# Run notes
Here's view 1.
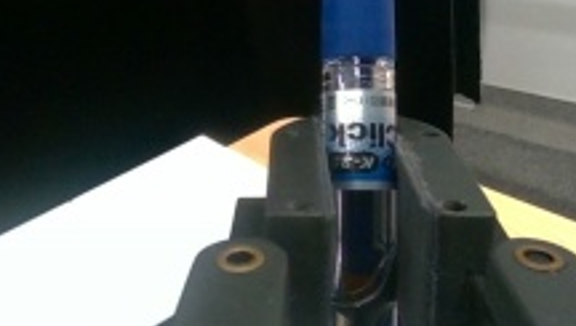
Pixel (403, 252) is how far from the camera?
Around 8.5 cm.
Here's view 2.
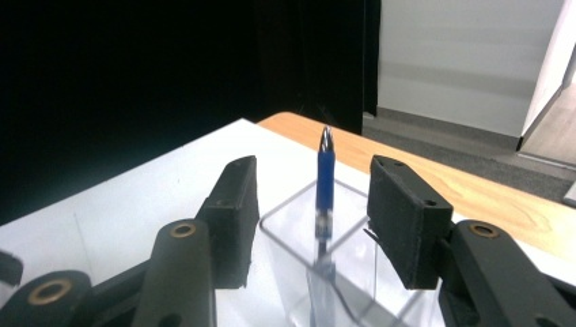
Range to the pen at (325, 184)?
Around 19.1 cm.
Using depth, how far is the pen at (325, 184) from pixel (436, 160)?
Around 145.1 cm.
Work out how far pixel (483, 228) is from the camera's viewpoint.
Around 6.7 cm.
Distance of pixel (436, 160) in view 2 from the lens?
Around 145.4 cm.
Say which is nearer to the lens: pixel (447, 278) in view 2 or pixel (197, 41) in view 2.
Pixel (447, 278) in view 2.
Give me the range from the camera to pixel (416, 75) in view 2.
Around 158.9 cm.
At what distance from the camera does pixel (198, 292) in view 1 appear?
Around 6.3 cm.
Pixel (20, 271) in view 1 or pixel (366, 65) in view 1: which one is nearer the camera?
Pixel (366, 65) in view 1.
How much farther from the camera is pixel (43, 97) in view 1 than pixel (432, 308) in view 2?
89.3 cm.
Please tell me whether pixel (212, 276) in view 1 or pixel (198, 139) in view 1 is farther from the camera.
Pixel (198, 139) in view 1.
